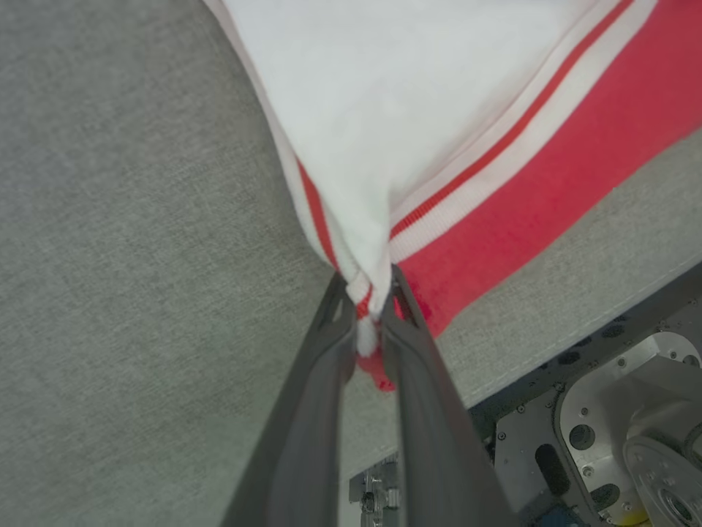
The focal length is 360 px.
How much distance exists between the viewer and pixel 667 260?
0.149m

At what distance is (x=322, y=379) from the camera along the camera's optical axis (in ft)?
0.235

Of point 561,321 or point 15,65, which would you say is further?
point 561,321

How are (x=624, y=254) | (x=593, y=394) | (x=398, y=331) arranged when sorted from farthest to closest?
(x=593, y=394) > (x=624, y=254) > (x=398, y=331)

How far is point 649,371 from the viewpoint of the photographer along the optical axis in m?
0.357

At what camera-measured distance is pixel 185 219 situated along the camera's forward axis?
120 millimetres

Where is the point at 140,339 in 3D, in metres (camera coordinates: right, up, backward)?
(-0.073, -0.026, -0.125)

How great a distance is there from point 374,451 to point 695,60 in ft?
0.661

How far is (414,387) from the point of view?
0.070 m

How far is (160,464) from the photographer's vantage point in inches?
5.30

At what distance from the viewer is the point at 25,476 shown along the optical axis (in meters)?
0.128

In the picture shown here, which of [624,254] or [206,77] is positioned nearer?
[206,77]

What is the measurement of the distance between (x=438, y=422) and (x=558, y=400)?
38.4 centimetres

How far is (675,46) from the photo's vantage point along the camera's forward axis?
127 mm

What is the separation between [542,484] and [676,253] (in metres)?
0.338

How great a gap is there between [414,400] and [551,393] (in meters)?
0.376

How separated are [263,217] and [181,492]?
111mm

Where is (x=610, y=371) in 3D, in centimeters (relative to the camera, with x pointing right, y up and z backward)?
(26.7, -11.1, -36.2)

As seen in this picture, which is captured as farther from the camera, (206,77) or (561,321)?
(561,321)

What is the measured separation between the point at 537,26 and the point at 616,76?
0.122 ft

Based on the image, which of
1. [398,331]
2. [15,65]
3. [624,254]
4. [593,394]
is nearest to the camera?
[398,331]

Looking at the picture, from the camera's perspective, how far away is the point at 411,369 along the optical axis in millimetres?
73

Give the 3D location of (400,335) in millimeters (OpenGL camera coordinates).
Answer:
(11, -16, -81)
